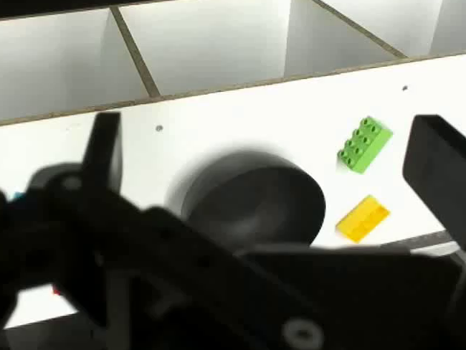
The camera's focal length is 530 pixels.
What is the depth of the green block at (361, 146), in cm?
67.7
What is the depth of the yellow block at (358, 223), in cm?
76.0
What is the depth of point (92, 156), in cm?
12.8
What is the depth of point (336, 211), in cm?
72.9
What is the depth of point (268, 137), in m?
0.635
